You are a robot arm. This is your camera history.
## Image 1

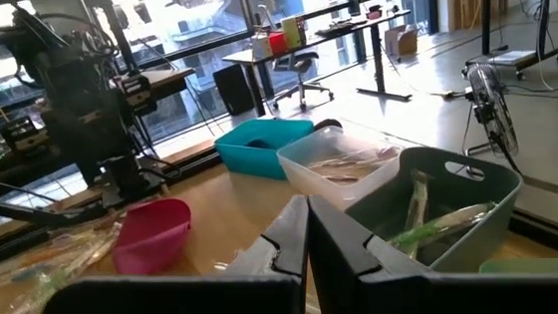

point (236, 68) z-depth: 3457 millimetres
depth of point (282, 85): 3794 millimetres
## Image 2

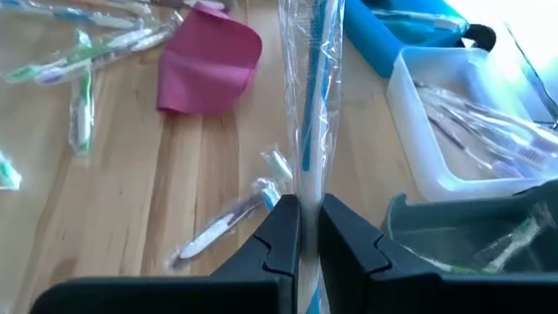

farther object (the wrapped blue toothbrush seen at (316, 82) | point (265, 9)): point (265, 9)
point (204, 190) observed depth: 336 millimetres
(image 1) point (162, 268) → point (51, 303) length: 463 millimetres
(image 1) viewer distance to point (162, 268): 454 millimetres
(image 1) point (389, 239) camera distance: 391 millimetres
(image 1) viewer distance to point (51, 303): 35 millimetres
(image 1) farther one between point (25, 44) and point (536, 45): point (536, 45)
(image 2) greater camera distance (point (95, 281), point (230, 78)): point (230, 78)
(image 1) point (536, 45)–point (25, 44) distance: 3783 millimetres
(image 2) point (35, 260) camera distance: 285 millimetres
